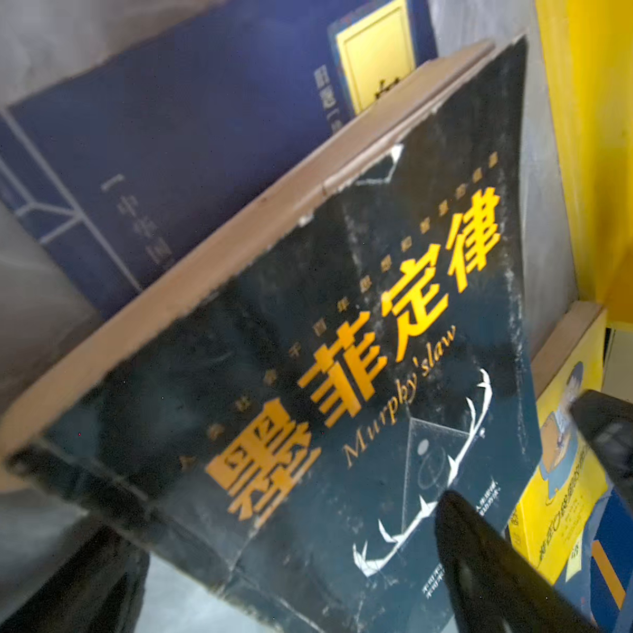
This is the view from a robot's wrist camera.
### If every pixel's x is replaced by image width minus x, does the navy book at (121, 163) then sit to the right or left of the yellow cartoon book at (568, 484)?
Right.

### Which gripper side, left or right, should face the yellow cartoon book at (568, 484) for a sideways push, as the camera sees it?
Right.

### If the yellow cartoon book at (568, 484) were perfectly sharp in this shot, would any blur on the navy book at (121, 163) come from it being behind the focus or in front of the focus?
In front of the focus.

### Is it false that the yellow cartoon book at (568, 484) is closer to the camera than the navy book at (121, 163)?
Yes.

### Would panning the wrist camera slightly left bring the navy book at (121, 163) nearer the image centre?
Yes.

